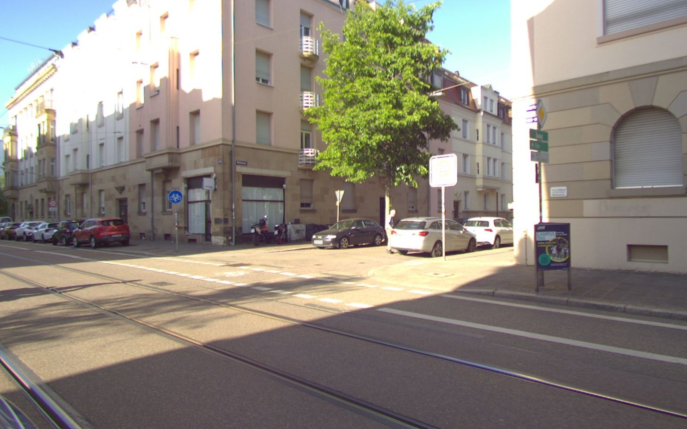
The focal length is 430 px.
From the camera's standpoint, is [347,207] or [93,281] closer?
[93,281]

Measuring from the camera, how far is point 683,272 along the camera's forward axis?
902 centimetres

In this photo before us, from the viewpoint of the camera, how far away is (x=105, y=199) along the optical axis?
110ft

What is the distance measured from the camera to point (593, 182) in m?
10.3

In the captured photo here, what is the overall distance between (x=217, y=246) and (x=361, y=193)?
11375 millimetres

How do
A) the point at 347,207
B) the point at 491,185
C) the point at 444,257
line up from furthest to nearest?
1. the point at 491,185
2. the point at 347,207
3. the point at 444,257

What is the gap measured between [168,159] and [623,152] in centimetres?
2237

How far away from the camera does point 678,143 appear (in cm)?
942

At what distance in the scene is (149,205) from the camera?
28068mm

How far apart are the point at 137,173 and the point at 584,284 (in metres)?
28.1

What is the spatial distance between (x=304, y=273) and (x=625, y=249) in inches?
310

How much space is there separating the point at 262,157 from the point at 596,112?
680 inches

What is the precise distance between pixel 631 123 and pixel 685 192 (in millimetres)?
1978

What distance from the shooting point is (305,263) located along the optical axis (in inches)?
557

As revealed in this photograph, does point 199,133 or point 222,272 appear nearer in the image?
point 222,272

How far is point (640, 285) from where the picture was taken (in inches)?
316

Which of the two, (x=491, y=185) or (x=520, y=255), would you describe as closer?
(x=520, y=255)

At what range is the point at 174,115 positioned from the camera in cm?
2490

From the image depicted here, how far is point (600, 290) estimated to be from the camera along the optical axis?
25.2 feet

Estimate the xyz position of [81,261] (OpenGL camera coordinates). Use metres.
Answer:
(-9.50, -1.65, -16.05)

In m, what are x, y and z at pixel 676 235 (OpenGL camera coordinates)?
(7.33, -0.44, -9.20)

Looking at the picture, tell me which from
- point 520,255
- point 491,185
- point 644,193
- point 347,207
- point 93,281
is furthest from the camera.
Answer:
point 491,185

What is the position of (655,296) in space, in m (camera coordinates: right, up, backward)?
(5.25, -1.35, -7.07)
